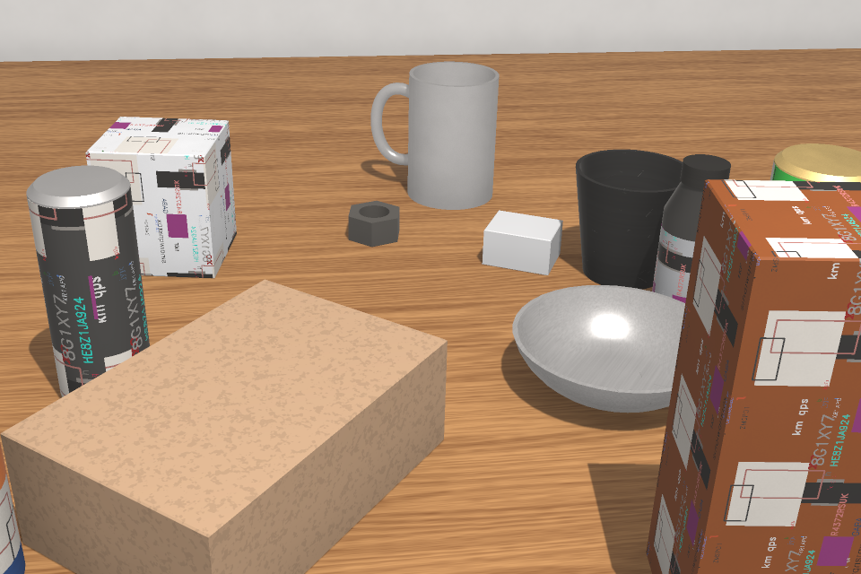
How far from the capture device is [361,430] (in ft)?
1.605

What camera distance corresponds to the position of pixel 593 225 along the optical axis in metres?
0.724

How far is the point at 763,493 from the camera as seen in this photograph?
39.0 cm

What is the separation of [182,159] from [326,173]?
0.242 m

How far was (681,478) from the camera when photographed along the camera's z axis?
43.4cm

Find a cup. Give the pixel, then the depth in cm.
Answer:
(623, 213), 70.3 cm

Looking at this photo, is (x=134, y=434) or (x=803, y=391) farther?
(x=134, y=434)

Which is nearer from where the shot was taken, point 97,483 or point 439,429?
point 97,483

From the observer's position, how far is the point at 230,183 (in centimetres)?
78.0

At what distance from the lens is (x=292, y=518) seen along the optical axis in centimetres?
45.6

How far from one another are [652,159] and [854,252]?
42.0 cm

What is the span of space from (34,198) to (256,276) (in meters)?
0.230

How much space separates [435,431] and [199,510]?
0.569 ft

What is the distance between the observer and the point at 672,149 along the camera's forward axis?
3.301ft

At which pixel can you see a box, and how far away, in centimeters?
[230,441], 45.9 centimeters

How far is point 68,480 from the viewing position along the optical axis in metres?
0.445

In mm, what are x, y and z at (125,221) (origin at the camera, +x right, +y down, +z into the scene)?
(-164, -35, 549)

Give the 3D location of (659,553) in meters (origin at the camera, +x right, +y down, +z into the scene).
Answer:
(0.105, 0.122, 0.469)

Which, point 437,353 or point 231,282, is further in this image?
point 231,282
